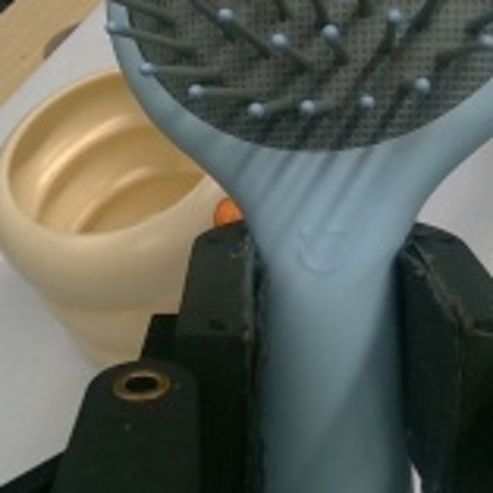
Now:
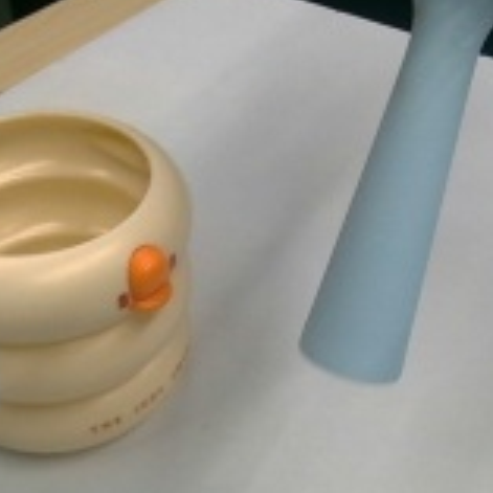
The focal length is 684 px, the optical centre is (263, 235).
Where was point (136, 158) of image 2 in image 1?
hidden
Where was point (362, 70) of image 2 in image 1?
out of view
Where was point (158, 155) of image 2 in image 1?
hidden
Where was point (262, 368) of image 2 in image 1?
hidden
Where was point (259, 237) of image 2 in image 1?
hidden
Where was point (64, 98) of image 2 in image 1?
hidden
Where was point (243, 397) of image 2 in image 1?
hidden
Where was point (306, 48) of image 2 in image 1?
out of view
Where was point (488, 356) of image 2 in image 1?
out of view
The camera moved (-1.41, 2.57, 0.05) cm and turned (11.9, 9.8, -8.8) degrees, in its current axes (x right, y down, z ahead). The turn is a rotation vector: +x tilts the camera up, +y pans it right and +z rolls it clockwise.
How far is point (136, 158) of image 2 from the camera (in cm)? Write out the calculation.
Same point in image 1: hidden, so can't triangulate
Depth by eye ≈ 25.4 cm
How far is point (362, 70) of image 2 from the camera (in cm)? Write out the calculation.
Same point in image 1: out of view, so can't triangulate
Depth by eye ≈ 50.6 cm
